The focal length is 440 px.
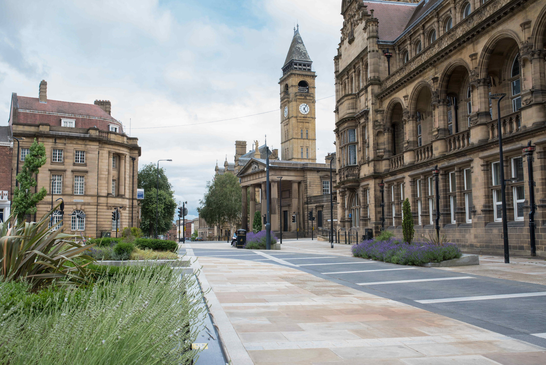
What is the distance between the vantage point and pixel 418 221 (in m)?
28.5

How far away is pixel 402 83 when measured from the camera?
3006 cm

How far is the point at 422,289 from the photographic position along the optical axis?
10688 millimetres

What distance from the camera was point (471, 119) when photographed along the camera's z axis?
2230 cm

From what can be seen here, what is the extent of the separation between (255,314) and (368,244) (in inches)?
577

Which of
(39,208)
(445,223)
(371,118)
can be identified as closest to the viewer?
(445,223)

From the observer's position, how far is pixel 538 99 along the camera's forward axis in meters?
17.9

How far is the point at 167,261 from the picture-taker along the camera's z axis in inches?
343

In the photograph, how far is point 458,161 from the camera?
2320cm

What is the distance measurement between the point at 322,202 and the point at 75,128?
33.8 metres

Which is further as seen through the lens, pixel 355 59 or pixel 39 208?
pixel 39 208

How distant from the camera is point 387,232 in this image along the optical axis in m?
23.2

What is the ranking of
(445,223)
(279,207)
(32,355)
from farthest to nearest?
(279,207) > (445,223) > (32,355)

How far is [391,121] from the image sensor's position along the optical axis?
1307 inches

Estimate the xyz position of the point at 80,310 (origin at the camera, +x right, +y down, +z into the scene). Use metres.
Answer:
(-1.66, 1.10, 3.76)

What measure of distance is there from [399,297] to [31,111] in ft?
178

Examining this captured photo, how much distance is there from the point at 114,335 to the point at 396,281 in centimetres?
1062

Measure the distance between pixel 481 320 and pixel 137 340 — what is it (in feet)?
20.1

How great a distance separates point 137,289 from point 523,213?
18578mm

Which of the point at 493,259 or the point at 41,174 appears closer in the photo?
the point at 493,259

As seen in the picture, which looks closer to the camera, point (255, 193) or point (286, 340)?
point (286, 340)

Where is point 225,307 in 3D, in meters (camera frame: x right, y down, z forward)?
(-0.89, 2.34, 8.16)

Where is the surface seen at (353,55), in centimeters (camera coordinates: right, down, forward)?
(692, -1085, 3734)
